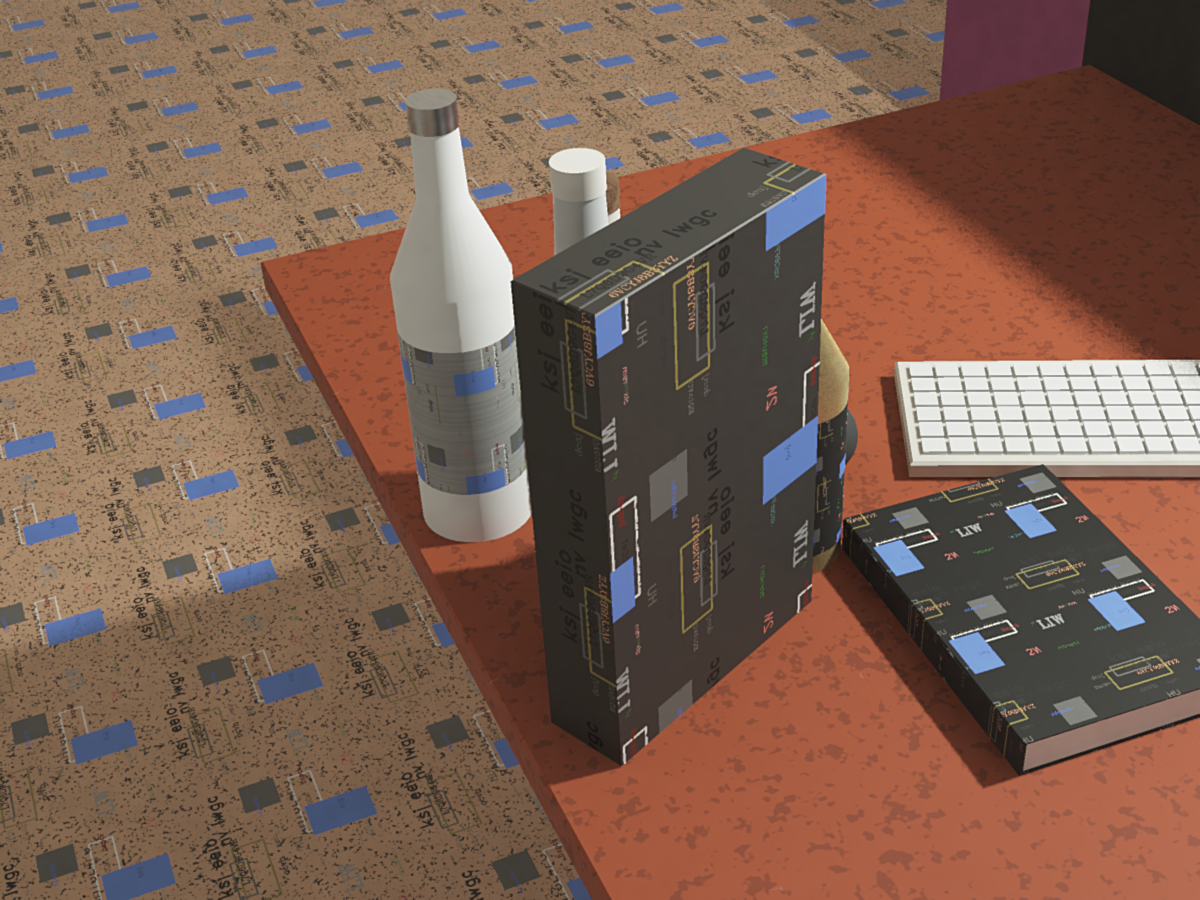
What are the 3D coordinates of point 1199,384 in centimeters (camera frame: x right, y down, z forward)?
(43.1, -4.7, 117.7)

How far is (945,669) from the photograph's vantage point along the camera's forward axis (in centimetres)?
96.4

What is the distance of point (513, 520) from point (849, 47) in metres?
2.760

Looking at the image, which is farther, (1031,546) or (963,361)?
(963,361)

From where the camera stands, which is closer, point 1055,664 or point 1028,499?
point 1055,664

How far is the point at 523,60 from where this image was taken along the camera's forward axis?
3653 millimetres

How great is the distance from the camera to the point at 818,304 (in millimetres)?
902

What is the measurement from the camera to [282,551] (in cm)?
226.9

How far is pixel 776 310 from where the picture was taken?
34.29 inches

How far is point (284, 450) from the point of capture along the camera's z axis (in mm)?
2467

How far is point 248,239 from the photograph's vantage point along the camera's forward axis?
9.923ft

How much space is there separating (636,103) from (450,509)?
2.478 m

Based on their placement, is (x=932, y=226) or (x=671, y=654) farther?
(x=932, y=226)

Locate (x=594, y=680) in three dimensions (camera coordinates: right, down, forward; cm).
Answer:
(-0.3, 12.7, 90.2)

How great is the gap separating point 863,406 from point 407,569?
1133 millimetres

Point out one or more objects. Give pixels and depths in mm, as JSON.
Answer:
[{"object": "box", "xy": [673, 442], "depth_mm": 842}]

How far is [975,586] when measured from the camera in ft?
3.275

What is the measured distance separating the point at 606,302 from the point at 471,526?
36.1 cm
